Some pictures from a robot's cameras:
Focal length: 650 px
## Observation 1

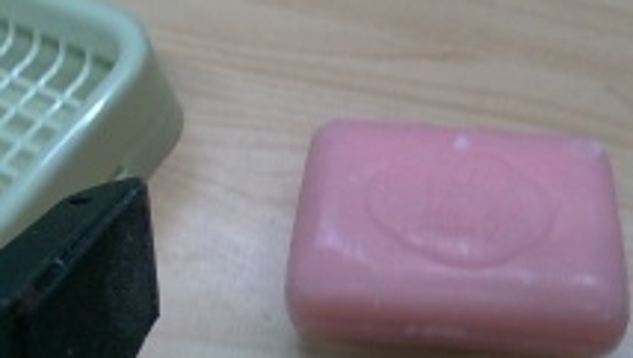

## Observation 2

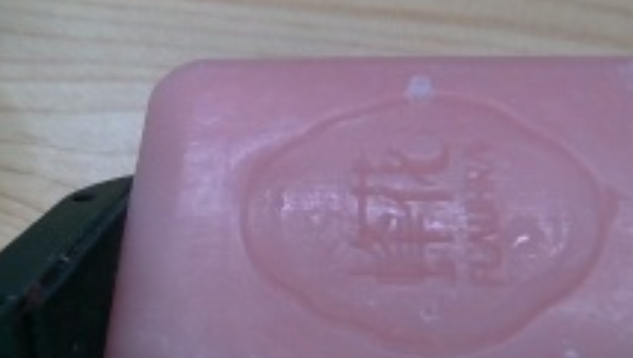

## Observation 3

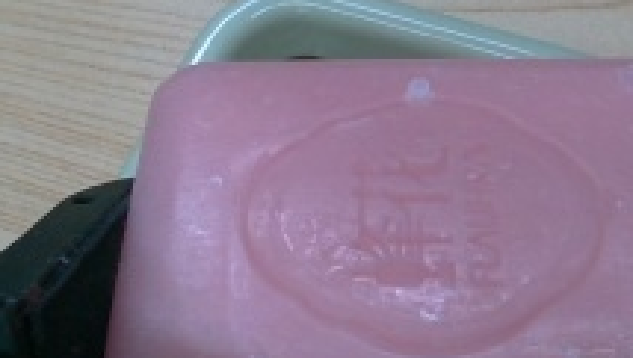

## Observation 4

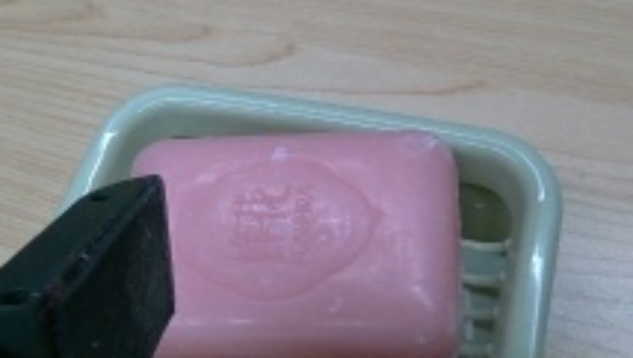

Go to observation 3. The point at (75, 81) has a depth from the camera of 17.3 cm.
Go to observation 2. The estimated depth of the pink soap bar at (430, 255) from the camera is 7.0 cm.
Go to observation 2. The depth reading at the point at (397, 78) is 8.0 cm.
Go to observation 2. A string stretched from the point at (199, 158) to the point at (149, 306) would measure 1.8 cm.
